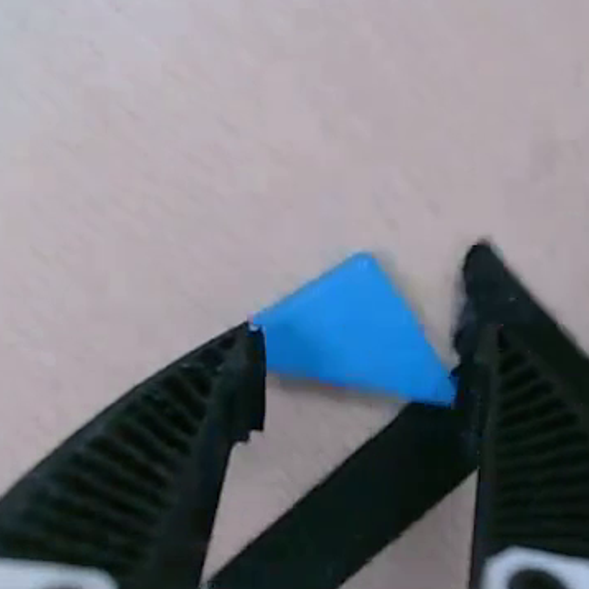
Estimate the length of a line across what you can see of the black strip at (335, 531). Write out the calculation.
Real size: about 1.8 cm
Endpoints: (304, 496), (364, 564)
Apparent size = sqrt((364 - 304)^2 + (564 - 496)^2) = 91 px
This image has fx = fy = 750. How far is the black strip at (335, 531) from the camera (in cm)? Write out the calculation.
Distance from the camera = focal length * real size / apparent size = 750 * 1.8 / 91 = 14.8 cm
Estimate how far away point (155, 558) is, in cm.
8.2
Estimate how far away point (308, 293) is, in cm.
13.7
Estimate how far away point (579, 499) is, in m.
0.088
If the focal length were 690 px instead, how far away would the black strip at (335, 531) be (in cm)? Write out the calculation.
Distance from the camera = focal length * real size / apparent size = 690 * 1.8 / 91 = 13.6 cm
